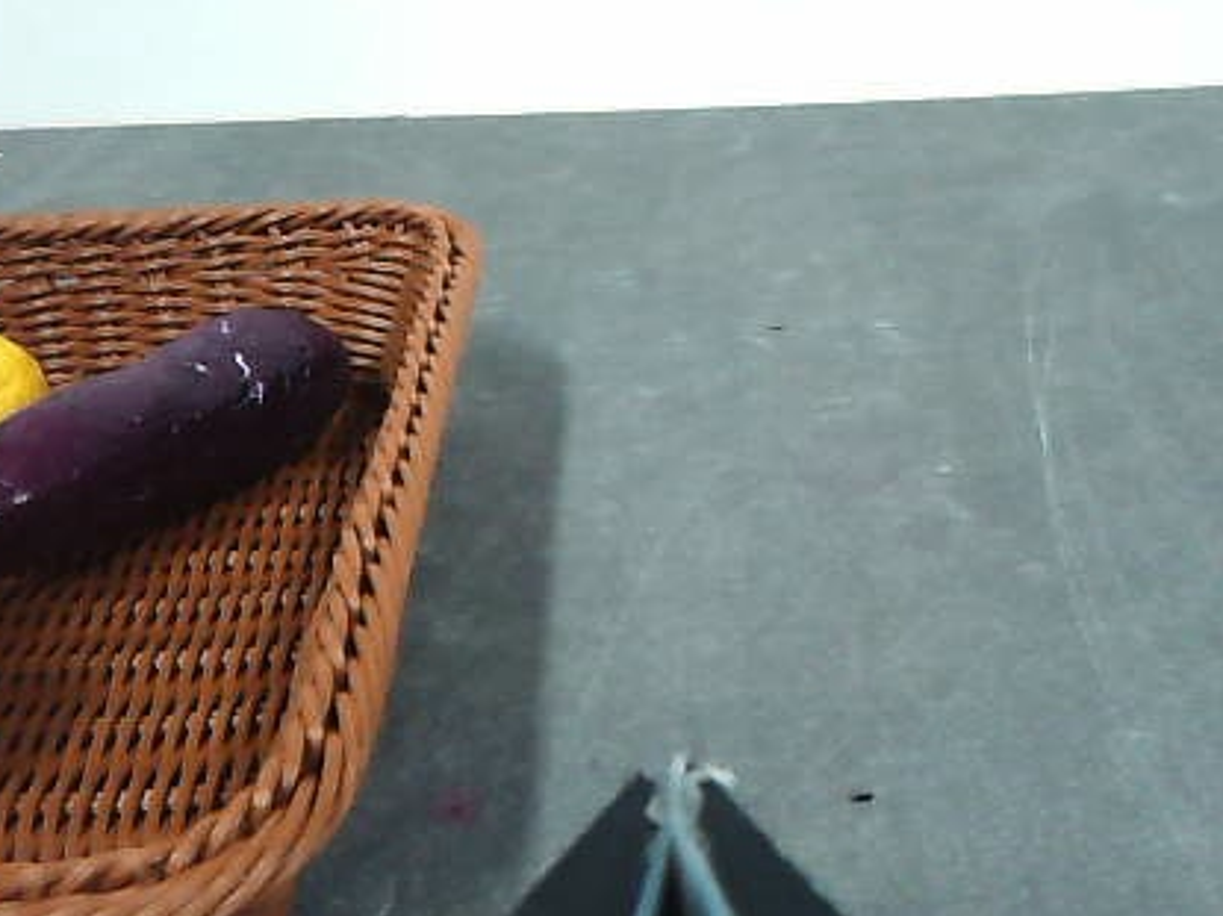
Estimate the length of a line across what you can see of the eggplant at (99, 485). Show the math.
Real span ≈ 3.9 cm
Endpoints: (57, 394), (125, 541)
Span in the image = √((125 − 57)² + (541 − 394)²) = 162 px
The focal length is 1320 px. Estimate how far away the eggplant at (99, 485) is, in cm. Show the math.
Depth = focal length × real span ÷ span in the image = 1320 × 3.9 ÷ 162 = 31.8 cm
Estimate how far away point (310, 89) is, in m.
0.70
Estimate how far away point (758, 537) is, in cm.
37.8
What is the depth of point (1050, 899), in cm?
26.8
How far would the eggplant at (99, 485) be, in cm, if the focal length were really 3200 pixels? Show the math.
Depth = focal length × real span ÷ span in the image = 3200 × 3.9 ÷ 162 = 77.0 cm
